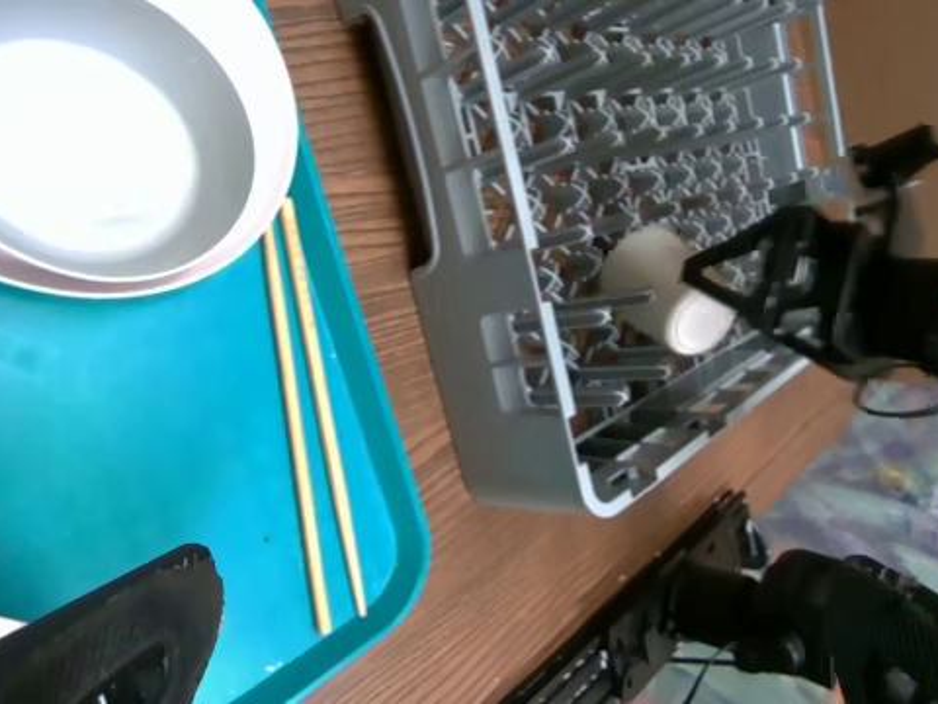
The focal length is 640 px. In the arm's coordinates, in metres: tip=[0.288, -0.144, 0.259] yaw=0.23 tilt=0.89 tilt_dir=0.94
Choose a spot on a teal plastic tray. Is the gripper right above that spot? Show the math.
Teal plastic tray: at (96, 446)
Where the gripper would land: (120, 455)
Error right in the image ≈ -0.009 m
Error up in the image ≈ 0.004 m
Image right, in the arm's axes = (cos(yaw), sin(yaw)) = (cos(0.23), sin(0.23)) = (0.974, 0.228)
Image up, in the arm's axes = (-sin(yaw), cos(yaw)) = (-0.228, 0.974)
Move = error right × image right + error up × image up = -0.009 × (0.974, 0.228) + 0.004 × (-0.228, 0.974) = (-0.010, 0.002) m
Goal = tip + move = (0.288, -0.144) + (-0.010, 0.002) = (0.278, -0.142) m
Length of the move = √((-0.010)² + 0.002²) = 0.010 m
Lined up (within 0.02 m)? 0.010 < 0.02, so yes
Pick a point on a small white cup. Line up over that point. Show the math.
Small white cup: at (682, 319)
Where the gripper would land: (120, 455)
Error right in the image ≈ 0.302 m
Error up in the image ≈ 0.083 m
Image right, in the arm's axes = (cos(yaw), sin(yaw)) = (cos(0.23), sin(0.23)) = (0.974, 0.228)
Image up, in the arm's axes = (-sin(yaw), cos(yaw)) = (-0.228, 0.974)
Move = error right × image right + error up × image up = 0.302 × (0.974, 0.228) + 0.083 × (-0.228, 0.974) = (0.275, 0.150) m
Goal = tip + move = (0.288, -0.144) + (0.275, 0.150) = (0.563, 0.006) m
Length of the move = √(0.275² + 0.150²) = 0.313 m
Lined up before moving (within 0.02 m)? 0.313 ≥ 0.02, so no
